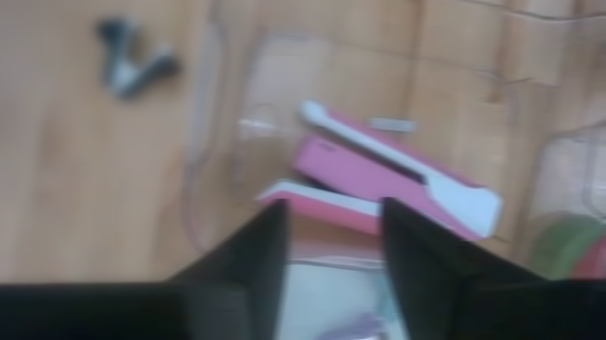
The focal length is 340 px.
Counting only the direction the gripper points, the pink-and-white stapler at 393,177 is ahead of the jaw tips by 0.129 meters.
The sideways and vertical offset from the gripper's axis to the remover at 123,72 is 0.142 meters to the left and 0.026 meters up.
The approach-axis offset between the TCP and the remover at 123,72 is 0.152 meters.
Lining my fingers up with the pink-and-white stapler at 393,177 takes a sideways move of 0.053 meters to the right.
